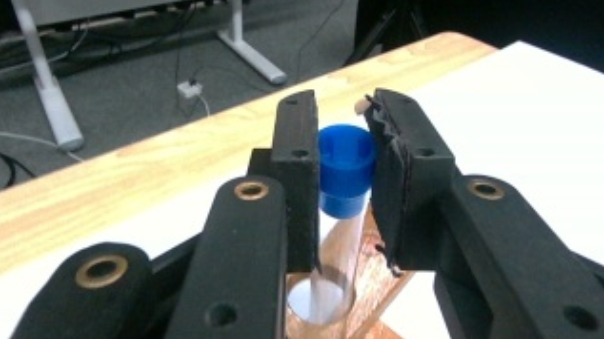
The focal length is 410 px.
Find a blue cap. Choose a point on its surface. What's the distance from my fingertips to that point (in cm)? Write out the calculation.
Where the fingertips would meet: pixel (342, 136), depth: about 11.2 cm
Blue cap: pixel (345, 139), depth: about 9.2 cm
Forward = object depth - fingertip depth = 9.2 - 11.2 = -2.0 cm
Right of the fingertips: about -0.1 cm
Down from the fingertips: about 0.0 cm
Straight-line distance = sqrt(forward^2 + right^2 + down^2) = sqrt((-2.0)^2 + (-0.1)^2 + 0.0^2) = 2.0 cm
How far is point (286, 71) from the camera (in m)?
1.652
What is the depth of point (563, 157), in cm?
34.1
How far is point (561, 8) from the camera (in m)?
0.952
